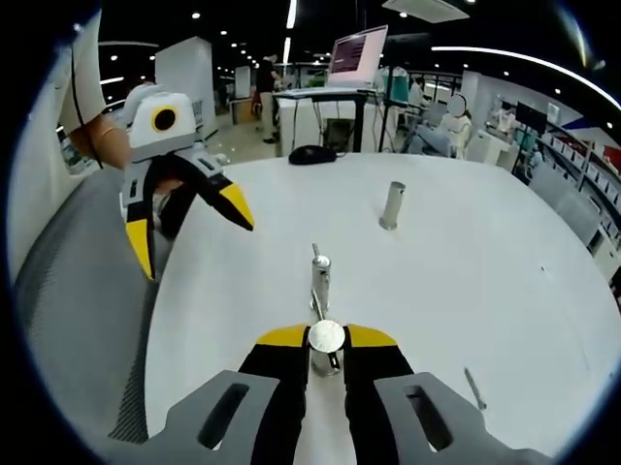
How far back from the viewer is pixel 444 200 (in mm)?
350

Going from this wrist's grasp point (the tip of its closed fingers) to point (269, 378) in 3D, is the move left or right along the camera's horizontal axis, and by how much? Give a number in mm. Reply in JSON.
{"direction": "left", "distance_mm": 22}

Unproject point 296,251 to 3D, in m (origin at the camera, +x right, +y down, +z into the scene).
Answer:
(-0.028, 0.018, 0.239)

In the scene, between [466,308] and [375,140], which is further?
[375,140]

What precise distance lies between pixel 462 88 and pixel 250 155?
5277mm

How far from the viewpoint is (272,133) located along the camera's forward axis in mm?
3220

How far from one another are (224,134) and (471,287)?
509.1 centimetres

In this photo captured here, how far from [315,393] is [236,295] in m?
0.121

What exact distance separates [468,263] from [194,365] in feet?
1.088

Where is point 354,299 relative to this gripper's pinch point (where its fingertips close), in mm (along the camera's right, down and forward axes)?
(29, 0, 66)

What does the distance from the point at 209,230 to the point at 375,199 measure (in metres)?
0.267

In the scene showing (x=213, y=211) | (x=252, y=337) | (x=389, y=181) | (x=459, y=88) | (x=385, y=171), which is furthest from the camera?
(x=459, y=88)

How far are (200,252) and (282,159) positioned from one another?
321 millimetres

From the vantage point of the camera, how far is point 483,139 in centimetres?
210.1

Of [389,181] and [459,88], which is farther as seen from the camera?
[459,88]

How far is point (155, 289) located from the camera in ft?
0.636

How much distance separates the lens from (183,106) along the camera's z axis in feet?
0.437

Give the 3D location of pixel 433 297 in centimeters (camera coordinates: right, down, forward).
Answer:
(12.0, 6.6, 18.9)

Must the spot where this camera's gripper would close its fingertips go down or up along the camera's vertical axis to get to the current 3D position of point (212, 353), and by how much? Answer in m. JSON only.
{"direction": "down", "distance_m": 0.041}

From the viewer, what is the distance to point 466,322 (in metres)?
0.162

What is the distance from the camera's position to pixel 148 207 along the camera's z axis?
12.7 cm

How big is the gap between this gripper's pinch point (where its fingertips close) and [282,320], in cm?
6.2

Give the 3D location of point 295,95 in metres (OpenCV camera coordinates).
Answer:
(-0.063, -0.354, 0.427)

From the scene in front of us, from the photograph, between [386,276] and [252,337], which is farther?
[386,276]

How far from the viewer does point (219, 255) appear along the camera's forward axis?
230 mm

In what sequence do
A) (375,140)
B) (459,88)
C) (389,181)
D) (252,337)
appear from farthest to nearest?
1. (459,88)
2. (375,140)
3. (389,181)
4. (252,337)

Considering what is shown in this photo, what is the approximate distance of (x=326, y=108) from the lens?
1.631 m
